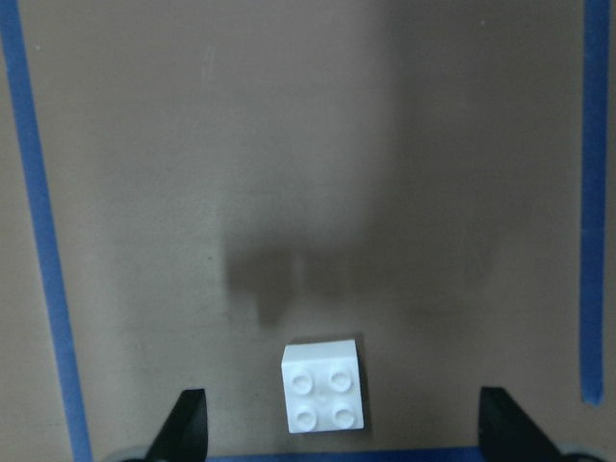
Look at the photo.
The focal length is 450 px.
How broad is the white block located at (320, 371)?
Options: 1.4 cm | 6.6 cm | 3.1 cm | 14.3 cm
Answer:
3.1 cm
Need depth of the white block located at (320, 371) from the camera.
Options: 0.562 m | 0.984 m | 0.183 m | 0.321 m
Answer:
0.183 m
